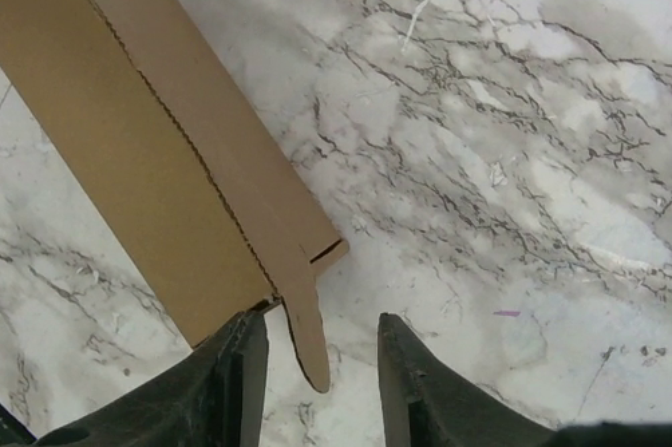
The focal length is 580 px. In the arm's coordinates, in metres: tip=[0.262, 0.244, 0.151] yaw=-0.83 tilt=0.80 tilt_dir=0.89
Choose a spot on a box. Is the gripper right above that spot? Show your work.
Box: pixel (134, 99)
Where the gripper would land: (373, 266)
Error right in the image: about -0.069 m
Error up in the image: about 0.066 m
Image right, in the arm's axes = (cos(yaw), sin(yaw)) = (cos(-0.83), sin(-0.83)) = (0.675, -0.738)
Image up, in the arm's axes = (-sin(yaw), cos(yaw)) = (0.738, 0.675)
Move = error right * image right + error up * image up = -0.069 * (0.675, -0.738) + 0.066 * (0.738, 0.675) = (0.002, 0.095) m
Goal = tip + move = (0.262, 0.244) + (0.002, 0.095) = (0.264, 0.339) m
Distance to move = sqrt(0.002^2 + 0.095^2) = 0.095 m
Lined up (within 0.02 m)? 0.095 >= 0.02, so no
